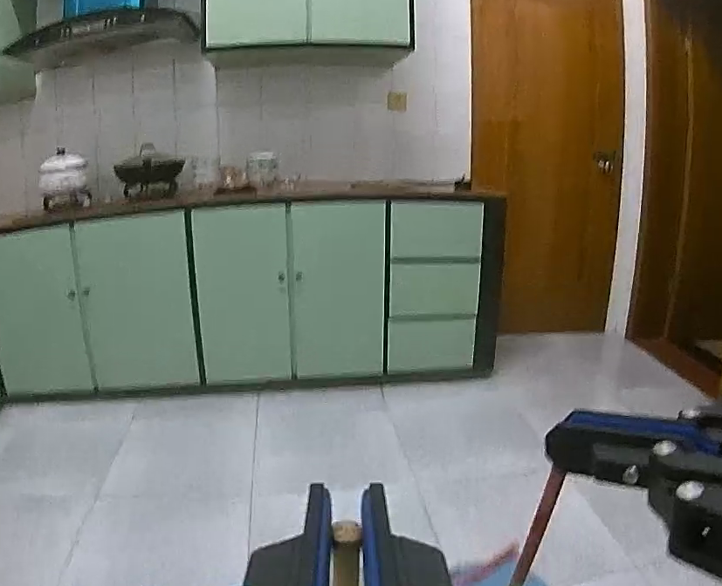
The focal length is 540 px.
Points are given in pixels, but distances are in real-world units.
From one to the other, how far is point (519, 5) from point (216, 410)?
235.7 centimetres

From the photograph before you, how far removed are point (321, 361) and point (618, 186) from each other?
73.91 inches

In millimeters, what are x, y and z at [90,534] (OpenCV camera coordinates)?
(-751, 645, 1229)

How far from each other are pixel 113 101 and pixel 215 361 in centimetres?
132.6

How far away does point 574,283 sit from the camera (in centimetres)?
278.6

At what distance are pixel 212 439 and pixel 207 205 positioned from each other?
2.755ft

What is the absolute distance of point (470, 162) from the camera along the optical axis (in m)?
2.529

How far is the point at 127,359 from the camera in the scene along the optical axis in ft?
6.547

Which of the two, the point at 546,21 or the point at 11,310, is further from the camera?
the point at 546,21

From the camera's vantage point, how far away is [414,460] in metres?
1.642

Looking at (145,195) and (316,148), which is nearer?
(145,195)

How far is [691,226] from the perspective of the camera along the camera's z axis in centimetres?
257.3

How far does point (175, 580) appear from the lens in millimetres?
1099

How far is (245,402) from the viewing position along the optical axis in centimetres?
203.0

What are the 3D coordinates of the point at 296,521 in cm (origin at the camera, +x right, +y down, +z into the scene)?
(-17.4, 61.5, 134.6)

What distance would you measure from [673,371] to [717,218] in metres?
0.991

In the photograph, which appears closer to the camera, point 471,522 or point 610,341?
point 471,522

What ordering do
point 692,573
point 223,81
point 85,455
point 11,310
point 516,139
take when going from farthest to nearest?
point 516,139
point 223,81
point 11,310
point 85,455
point 692,573

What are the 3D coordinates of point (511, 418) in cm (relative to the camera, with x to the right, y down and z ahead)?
(56.6, 45.8, 191.6)

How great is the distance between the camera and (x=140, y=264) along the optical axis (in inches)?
74.89

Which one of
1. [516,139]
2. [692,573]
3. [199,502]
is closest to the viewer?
[692,573]

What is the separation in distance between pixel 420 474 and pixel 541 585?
108.1cm

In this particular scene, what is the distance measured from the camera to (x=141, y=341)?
198.3cm
